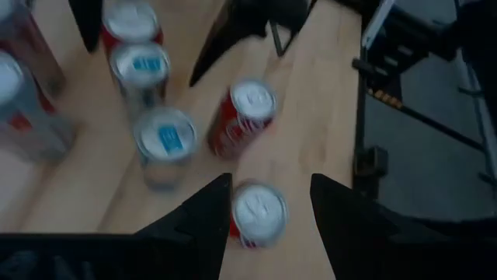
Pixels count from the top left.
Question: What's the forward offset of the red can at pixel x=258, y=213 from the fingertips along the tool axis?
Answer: It's 97 millimeters.

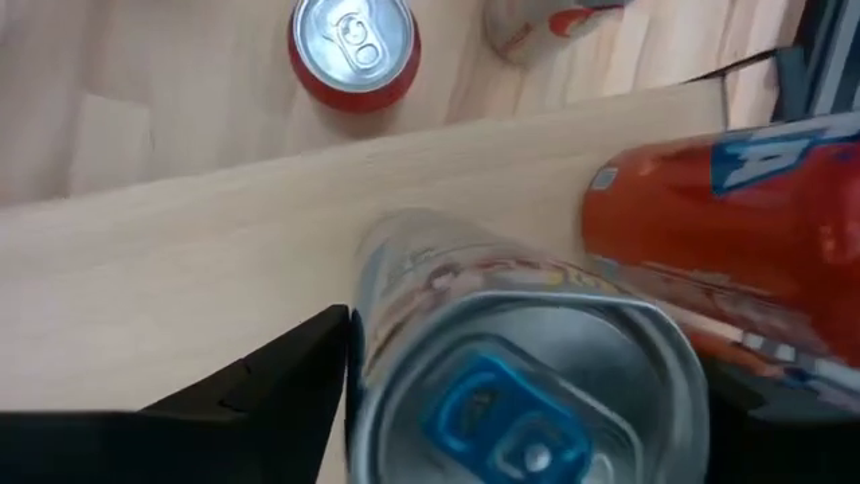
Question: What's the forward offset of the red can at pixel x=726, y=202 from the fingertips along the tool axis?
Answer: It's 17 millimeters.

